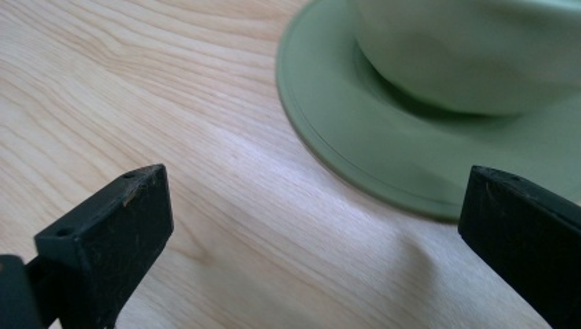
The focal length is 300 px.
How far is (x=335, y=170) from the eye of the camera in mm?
120

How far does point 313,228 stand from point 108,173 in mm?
86

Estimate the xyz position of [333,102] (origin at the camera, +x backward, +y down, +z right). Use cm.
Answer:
(-13.3, -2.8, 2.0)

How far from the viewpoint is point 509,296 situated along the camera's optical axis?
99 millimetres

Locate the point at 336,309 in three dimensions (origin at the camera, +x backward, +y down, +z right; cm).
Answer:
(-9.7, 4.7, 1.5)

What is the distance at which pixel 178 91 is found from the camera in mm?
143

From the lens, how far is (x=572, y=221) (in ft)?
0.19

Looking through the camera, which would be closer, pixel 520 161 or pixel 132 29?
pixel 520 161

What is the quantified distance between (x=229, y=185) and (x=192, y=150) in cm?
2.4

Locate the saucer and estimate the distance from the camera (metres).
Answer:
(355,137), 0.124 metres

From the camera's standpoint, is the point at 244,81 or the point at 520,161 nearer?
the point at 520,161

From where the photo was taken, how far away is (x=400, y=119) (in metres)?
0.13

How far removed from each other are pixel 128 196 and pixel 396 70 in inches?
3.80

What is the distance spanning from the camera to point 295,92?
0.14 metres

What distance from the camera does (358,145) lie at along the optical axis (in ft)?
0.40

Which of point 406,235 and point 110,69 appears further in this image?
point 110,69

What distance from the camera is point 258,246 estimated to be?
0.11 metres

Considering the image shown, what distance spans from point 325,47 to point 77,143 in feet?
0.40
